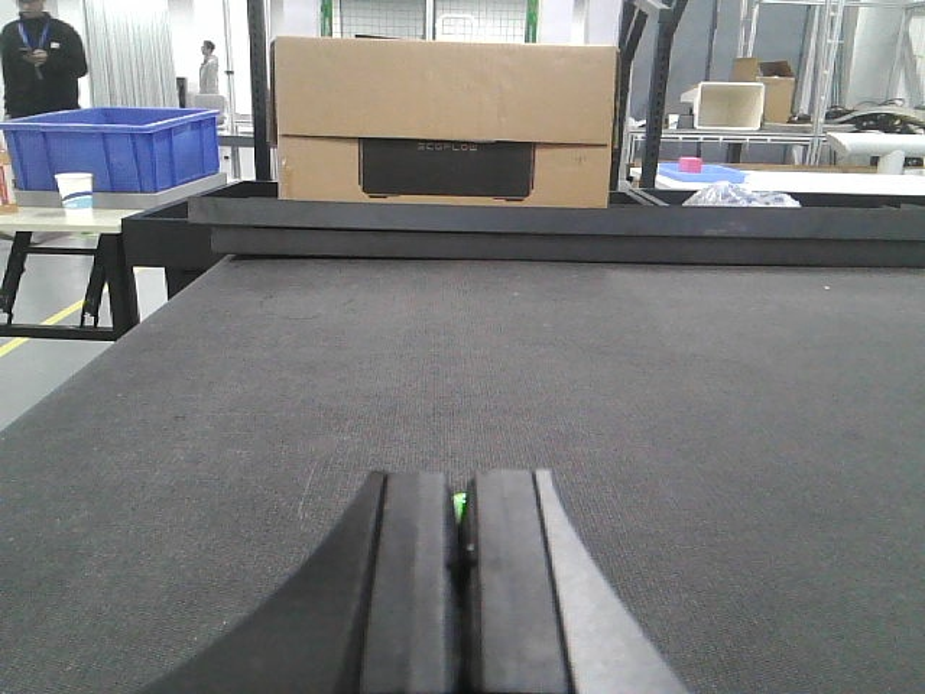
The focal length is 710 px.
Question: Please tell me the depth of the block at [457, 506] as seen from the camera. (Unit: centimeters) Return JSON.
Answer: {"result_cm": 10.0}

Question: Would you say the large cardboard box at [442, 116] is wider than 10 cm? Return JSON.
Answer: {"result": true}

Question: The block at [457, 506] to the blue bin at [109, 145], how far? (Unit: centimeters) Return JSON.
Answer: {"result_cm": 149.4}

